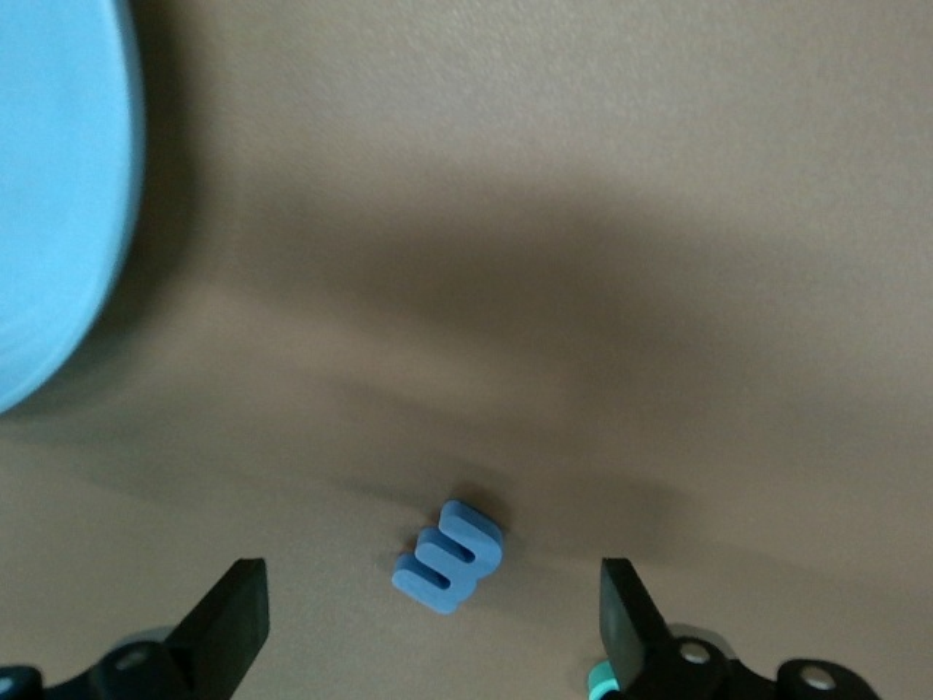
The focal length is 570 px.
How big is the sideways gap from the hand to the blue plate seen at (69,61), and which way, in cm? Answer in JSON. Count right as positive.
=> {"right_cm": -8.2}
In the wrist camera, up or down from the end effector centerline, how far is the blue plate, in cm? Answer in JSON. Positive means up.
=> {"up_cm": 13.3}
